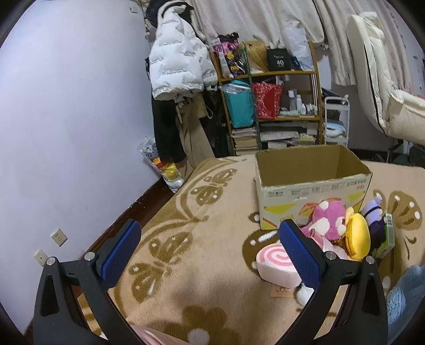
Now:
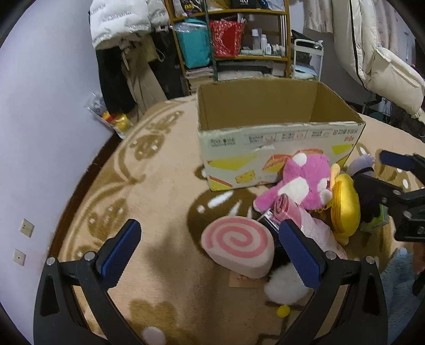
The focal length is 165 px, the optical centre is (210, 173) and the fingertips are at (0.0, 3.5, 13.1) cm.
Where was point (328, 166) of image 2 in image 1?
[343, 209]
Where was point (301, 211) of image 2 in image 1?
[323, 238]
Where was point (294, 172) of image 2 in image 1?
[320, 214]
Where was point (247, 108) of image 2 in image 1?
[288, 170]
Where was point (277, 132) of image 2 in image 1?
[308, 187]
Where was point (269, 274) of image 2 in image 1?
[300, 285]
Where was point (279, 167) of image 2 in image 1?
[310, 212]
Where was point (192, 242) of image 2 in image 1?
[245, 264]
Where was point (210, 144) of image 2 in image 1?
[268, 195]
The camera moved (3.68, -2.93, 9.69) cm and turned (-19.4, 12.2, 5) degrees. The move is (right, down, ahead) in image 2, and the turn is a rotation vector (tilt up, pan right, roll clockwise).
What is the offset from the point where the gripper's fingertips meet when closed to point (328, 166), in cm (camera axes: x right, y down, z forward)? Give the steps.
Match in image 1: (343, 209)
Lens distortion: too large to triangulate
Depth ≈ 17.1 cm
Right of the camera ≈ 15.2 cm
Down from the camera ≈ -0.8 cm
Offset = (right, down, depth) - fingertips = (15.2, -0.8, 17.1) - (0.0, 3.5, 13.1) = (15.2, -4.3, 4.0) cm
Is that point where the fingertips would close? no
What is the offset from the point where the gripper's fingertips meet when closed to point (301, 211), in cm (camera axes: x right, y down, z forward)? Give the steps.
Match in image 1: (323, 238)
Lens distortion: too large to triangulate
Depth ≈ 16.0 cm
Right of the camera ≈ 10.2 cm
Down from the camera ≈ 4.3 cm
Offset = (right, down, depth) - fingertips = (10.2, 4.3, 16.0) - (0.0, 3.5, 13.1) = (10.2, 0.8, 2.9) cm
Is that point where the fingertips would close? no
